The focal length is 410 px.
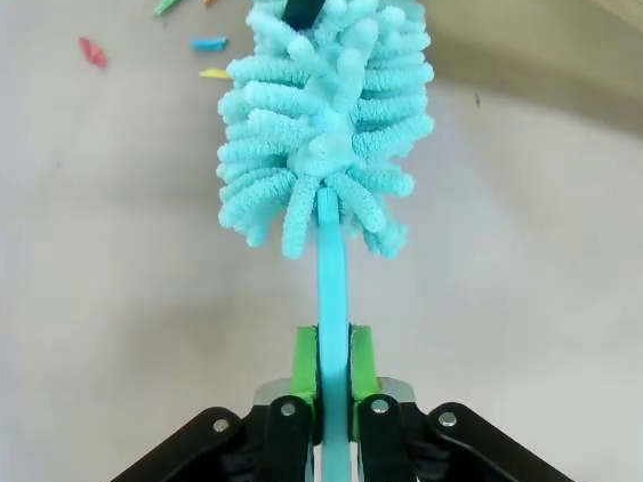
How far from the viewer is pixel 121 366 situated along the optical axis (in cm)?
20.5

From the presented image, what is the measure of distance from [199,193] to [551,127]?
23.8cm

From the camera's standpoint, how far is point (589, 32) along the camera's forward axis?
0.264 meters

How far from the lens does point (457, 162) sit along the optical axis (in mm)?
240

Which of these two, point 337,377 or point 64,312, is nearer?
point 337,377

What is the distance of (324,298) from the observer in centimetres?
12.9

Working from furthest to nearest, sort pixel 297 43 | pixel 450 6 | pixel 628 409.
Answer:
pixel 628 409, pixel 450 6, pixel 297 43

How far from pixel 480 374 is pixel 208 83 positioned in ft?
0.804

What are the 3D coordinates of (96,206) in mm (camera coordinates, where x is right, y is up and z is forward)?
(-119, 19, 197)

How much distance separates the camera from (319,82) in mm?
121

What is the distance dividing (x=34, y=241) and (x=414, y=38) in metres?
0.211

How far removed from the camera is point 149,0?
0.634ft

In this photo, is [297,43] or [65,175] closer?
[297,43]

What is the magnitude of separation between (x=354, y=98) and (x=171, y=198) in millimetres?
124

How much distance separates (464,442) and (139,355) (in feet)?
0.590

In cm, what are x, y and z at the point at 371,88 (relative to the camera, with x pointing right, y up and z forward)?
(1.6, 5.0, 12.9)

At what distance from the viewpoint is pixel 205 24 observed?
20.2 cm

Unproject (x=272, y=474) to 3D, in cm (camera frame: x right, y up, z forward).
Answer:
(-1.1, -5.0, 8.0)

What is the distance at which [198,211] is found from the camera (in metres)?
0.210

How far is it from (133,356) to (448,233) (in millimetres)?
196

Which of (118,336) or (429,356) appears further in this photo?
(429,356)

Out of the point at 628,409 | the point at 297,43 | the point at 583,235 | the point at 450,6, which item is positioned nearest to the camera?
the point at 297,43

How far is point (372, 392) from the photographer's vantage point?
0.110 m
